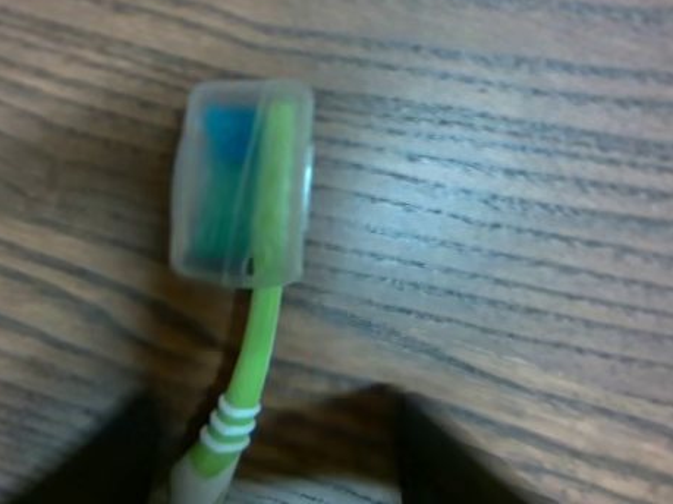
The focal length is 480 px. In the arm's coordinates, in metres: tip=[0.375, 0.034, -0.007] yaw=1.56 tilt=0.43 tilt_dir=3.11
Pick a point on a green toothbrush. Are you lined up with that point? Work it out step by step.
Green toothbrush: pixel (255, 262)
Spot straight below the gripper: (274, 406)
Gap right in the image ≈ -0.004 m
Gap up in the image ≈ 0.030 m
Image right, in the arm's axes = (cos(yaw), sin(yaw)) = (cos(1.56), sin(1.56)) = (0.011, 1.000)
Image up, in the arm's axes = (-sin(yaw), cos(yaw)) = (-1.000, 0.011)
Move = gap right * image right + gap up * image up = -0.004 * (0.011, 1.000) + 0.030 * (-1.000, 0.011) = (-0.030, -0.004) m
New position = tip + move = (0.375, 0.034) + (-0.030, -0.004) = (0.345, 0.030) m
Length of the move = sqrt((-0.030)^2 + (-0.004)^2) = 0.030 m
Lined up (within 0.02 m)? 0.030 >= 0.02, so no
